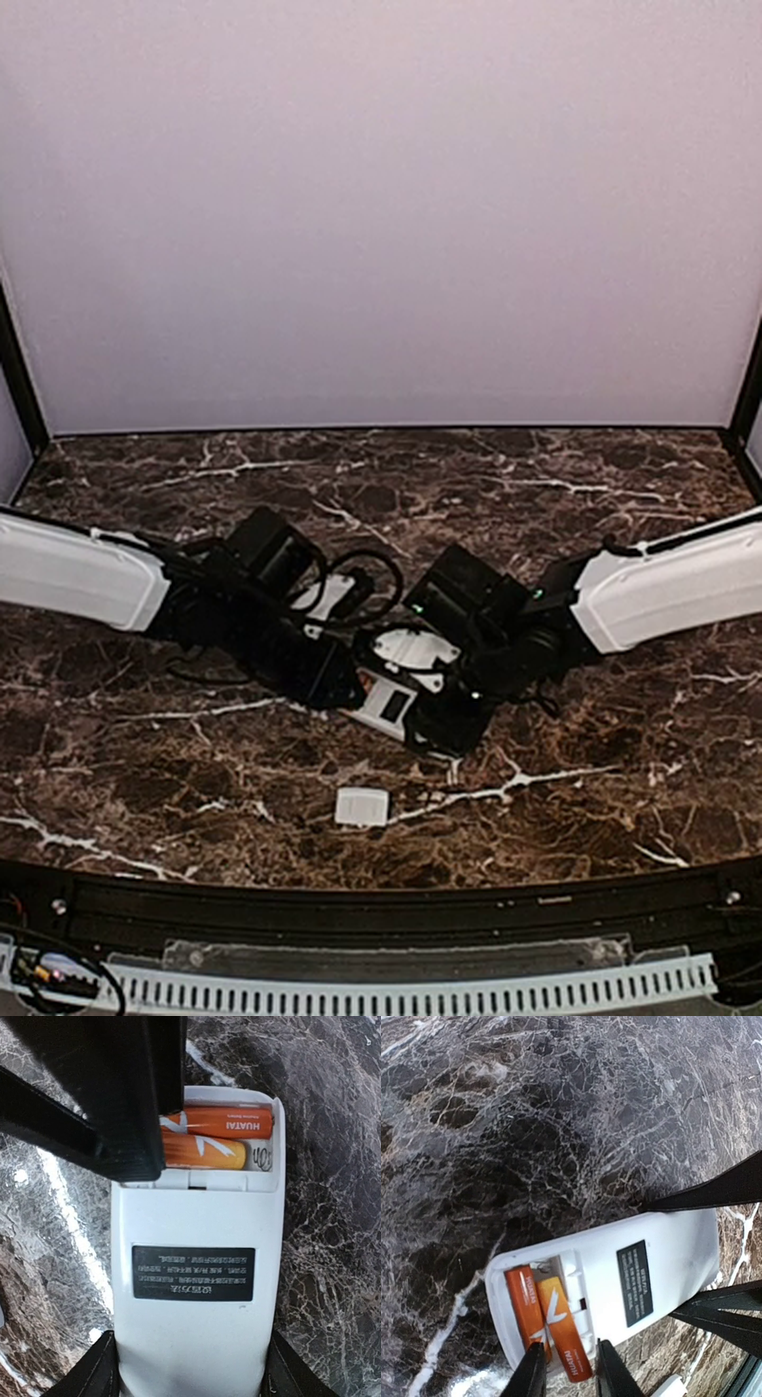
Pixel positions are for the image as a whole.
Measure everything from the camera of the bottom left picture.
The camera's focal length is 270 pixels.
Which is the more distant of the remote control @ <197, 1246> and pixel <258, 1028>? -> Pixel <258, 1028> sits farther back.
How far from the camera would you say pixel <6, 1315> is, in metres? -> Somewhere near 0.101 metres.
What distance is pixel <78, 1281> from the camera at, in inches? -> I'd estimate 4.0 inches.
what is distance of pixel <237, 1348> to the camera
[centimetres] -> Roughly 7.9 centimetres from the viewpoint.
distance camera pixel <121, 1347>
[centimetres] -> Maybe 8.2 centimetres.
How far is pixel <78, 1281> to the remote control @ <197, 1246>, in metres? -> Estimated: 0.056 metres.
